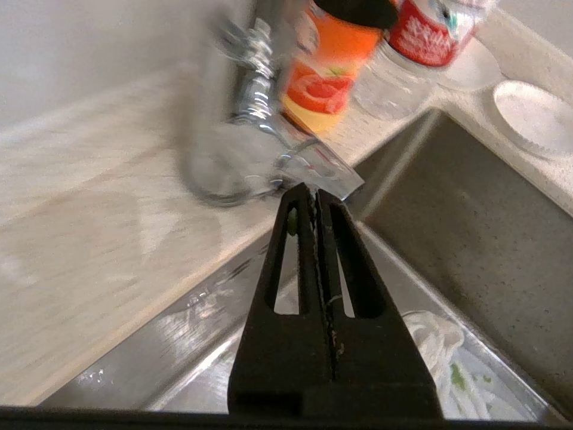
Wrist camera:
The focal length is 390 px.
Measured from the camera, the farther of the surface at (433,297) and the surface at (157,269) is the surface at (433,297).
In camera coordinates, the surface at (94,352) has a depth of 17.7 centimeters.
The depth at the surface at (466,322) is 51.9 centimeters.
Of the surface at (34,389) and the surface at (218,383), the one nearer the lens is the surface at (34,389).
The segment joining the surface at (56,341) and the surface at (466,322) has a length of 49.8 centimeters.
